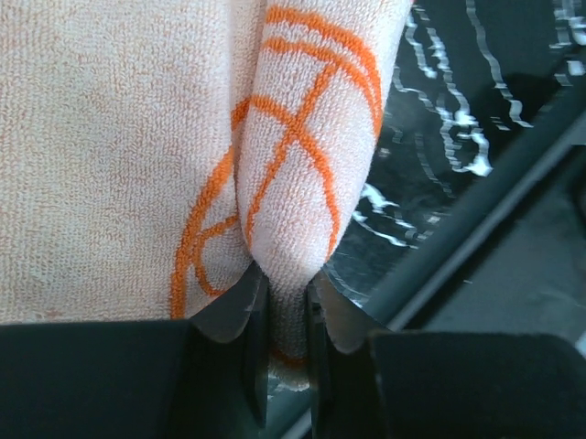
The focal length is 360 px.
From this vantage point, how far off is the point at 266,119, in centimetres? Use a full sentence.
The camera is separated from the point at 266,119 by 11.8cm.
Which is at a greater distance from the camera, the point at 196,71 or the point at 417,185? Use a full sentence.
Out of the point at 196,71 and the point at 417,185, the one further from the camera is the point at 417,185.
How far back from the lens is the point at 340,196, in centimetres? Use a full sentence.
The z-distance from the camera to the point at 340,196 is 11.8cm.
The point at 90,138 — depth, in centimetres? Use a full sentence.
From the lens, the point at 90,138 is about 11.6cm away.
